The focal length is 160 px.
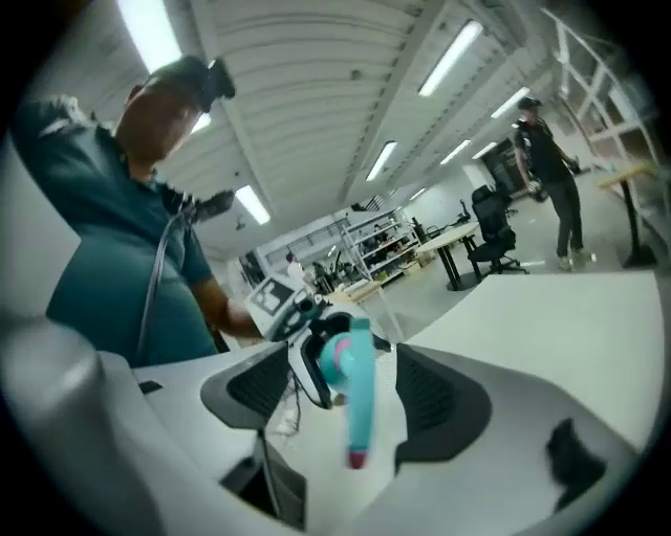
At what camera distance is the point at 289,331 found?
206 mm

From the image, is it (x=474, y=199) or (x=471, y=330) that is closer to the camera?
(x=471, y=330)

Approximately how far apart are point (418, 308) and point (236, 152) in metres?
3.21

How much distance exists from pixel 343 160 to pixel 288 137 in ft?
4.48

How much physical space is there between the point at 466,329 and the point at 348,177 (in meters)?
3.87

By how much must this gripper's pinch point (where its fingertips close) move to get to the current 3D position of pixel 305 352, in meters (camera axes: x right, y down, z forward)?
(-0.035, 0.046, 0.070)

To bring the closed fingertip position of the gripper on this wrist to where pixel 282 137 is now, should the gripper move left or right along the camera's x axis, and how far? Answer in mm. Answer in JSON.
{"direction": "left", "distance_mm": 726}

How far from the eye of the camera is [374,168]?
2848 mm

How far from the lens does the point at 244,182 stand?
1.99 metres

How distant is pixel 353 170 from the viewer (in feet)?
10.14

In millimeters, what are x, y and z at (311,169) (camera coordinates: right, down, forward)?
(-510, -1839, 2552)

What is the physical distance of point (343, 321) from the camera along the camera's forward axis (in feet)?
0.72

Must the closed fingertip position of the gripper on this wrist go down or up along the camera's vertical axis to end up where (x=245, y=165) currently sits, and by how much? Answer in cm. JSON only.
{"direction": "up", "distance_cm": 146.1}

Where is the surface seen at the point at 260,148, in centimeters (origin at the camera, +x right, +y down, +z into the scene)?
(-100.4, -155.0, 157.9)

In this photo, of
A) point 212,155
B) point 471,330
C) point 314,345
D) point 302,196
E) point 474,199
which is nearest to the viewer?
point 314,345

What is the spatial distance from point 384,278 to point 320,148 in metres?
3.29

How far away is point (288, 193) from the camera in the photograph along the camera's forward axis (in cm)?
291.5

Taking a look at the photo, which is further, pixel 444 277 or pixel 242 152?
pixel 444 277

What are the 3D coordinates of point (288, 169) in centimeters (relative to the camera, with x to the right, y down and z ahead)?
(-83.4, -165.6, 225.2)

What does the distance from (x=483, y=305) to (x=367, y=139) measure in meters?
2.98

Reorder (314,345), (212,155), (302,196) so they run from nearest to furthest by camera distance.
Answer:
(314,345)
(212,155)
(302,196)

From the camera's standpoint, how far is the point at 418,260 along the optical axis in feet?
13.65

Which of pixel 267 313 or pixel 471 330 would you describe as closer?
pixel 267 313

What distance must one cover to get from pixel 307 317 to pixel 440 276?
10.827 ft

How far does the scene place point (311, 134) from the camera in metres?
1.78

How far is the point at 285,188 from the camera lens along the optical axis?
2.72 metres

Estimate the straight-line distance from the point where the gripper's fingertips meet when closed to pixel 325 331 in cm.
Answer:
11.6
